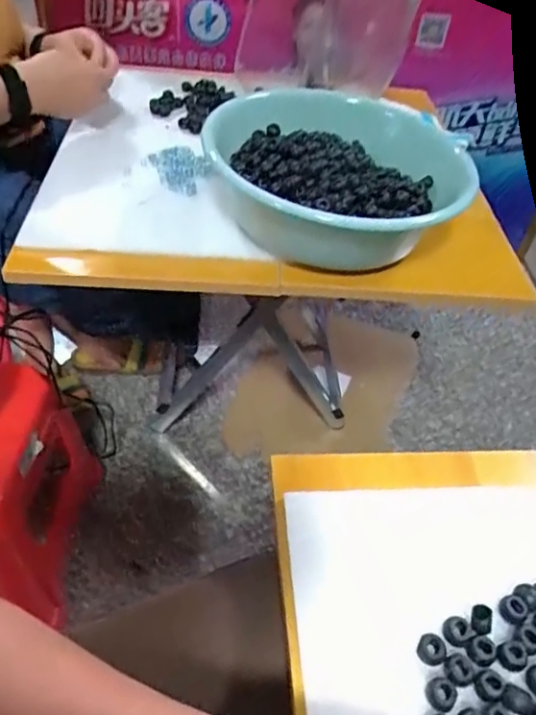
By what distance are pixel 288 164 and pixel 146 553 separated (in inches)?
26.14

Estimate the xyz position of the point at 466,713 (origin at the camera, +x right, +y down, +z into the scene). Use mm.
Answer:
(114, 205, 328)

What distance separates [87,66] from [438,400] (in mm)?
965

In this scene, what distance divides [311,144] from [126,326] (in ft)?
1.826

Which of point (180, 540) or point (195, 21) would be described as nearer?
point (180, 540)

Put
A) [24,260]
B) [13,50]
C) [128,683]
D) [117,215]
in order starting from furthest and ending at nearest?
[13,50], [117,215], [24,260], [128,683]

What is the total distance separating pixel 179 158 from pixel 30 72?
0.282m

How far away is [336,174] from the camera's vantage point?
0.669 metres

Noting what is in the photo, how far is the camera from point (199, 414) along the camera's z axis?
1.136 m

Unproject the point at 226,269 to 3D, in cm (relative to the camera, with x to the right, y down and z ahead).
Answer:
(-4.6, -9.6, 62.3)

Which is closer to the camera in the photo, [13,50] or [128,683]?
[128,683]

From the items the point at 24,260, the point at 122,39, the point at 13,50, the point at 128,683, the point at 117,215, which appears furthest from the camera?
the point at 122,39

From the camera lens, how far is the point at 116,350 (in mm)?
1149

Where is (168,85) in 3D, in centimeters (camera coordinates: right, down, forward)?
(-17.4, -47.6, 99.4)

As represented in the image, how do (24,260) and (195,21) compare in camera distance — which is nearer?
(24,260)

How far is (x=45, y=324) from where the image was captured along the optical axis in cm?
108.9

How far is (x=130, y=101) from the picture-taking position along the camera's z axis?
3.338 ft

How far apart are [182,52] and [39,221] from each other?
0.882m

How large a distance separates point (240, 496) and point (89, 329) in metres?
0.431

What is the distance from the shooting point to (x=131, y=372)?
118.3cm

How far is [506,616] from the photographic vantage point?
37.2cm

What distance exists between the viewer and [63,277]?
2.014ft

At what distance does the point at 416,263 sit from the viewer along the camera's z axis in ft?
2.430
